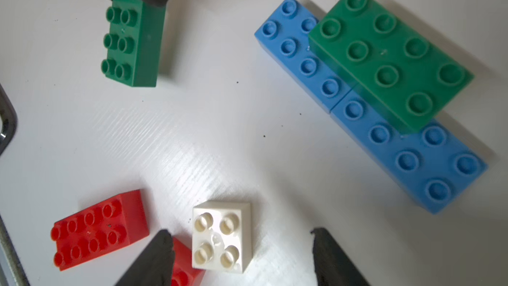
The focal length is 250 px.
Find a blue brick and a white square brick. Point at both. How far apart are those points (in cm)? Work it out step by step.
Blue brick: pixel (282, 34), depth ~ 14.6 cm
White square brick: pixel (221, 235), depth ~ 14.2 cm
Difference in the image plane ~ 11.5 cm
Depth difference = 14.6 - 14.2 = 0.4 cm
Straight-line distance = sqrt(difference in the image plane**2 + depth difference**2) = sqrt(11.5**2 + 0.4**2) = 11.5 cm
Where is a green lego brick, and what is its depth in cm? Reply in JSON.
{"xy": [394, 68], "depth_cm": 11.1}
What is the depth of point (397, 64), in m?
0.113
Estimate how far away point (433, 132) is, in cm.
11.5
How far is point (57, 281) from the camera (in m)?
0.191
